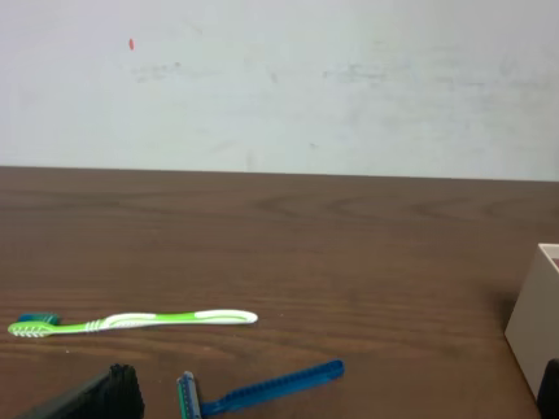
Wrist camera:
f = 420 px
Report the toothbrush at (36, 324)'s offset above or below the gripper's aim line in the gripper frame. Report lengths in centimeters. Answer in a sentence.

For the arm to point straight at the toothbrush at (36, 324), its up/down shift in the gripper frame is 13.7 cm down.

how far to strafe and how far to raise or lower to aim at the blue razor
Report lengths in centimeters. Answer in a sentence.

Adjust 5.2 cm to the left and 15.1 cm down.

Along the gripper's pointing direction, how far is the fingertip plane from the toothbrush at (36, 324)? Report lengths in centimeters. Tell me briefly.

The toothbrush: 19.3 cm.

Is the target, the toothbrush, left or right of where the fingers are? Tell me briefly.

Left, as far as I can tell.

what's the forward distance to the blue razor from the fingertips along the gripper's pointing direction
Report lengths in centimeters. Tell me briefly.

13.7 cm forward.

